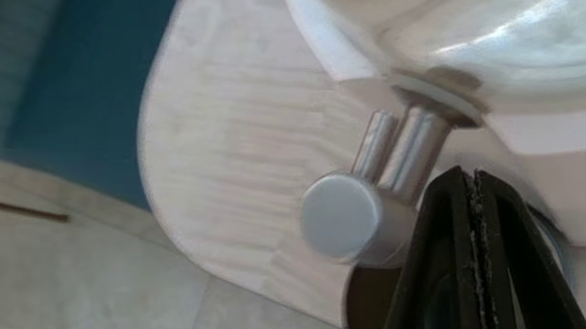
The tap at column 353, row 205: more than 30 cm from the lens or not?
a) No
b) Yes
a
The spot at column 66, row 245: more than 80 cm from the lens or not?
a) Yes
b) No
a
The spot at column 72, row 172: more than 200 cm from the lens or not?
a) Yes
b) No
b
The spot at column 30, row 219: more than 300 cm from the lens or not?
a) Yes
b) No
b
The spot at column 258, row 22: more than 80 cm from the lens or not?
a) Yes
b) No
b
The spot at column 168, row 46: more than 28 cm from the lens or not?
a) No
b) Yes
b
